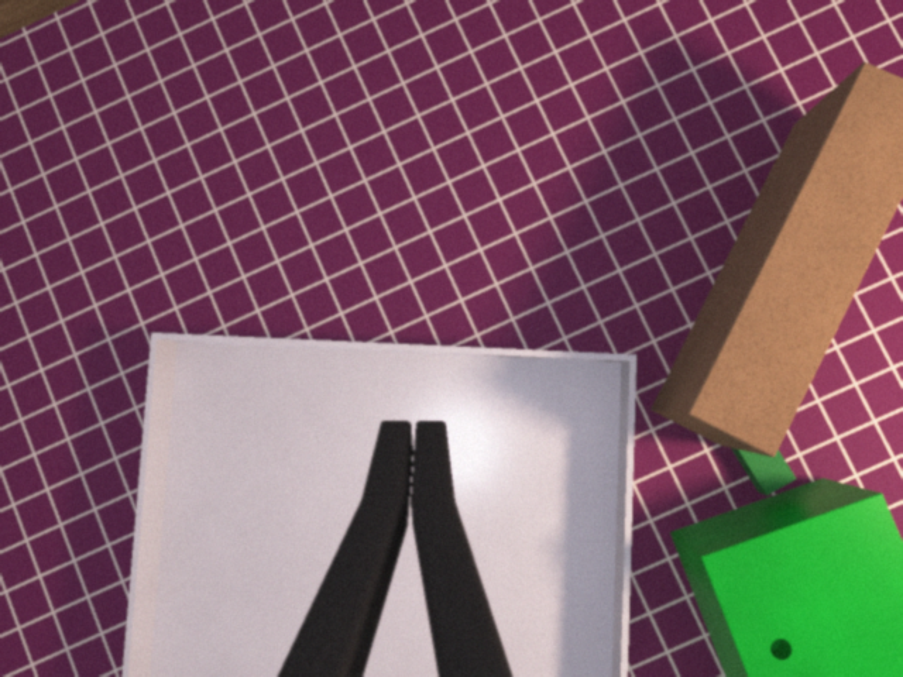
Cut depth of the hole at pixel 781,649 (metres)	0.014
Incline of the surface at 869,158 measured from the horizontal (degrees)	0
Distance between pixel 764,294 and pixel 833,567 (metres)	0.153
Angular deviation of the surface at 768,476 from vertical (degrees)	90
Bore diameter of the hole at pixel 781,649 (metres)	0.011
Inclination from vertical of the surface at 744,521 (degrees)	0
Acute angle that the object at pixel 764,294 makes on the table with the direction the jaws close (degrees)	63
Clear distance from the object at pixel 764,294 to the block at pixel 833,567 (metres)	0.041
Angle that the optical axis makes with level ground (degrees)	84
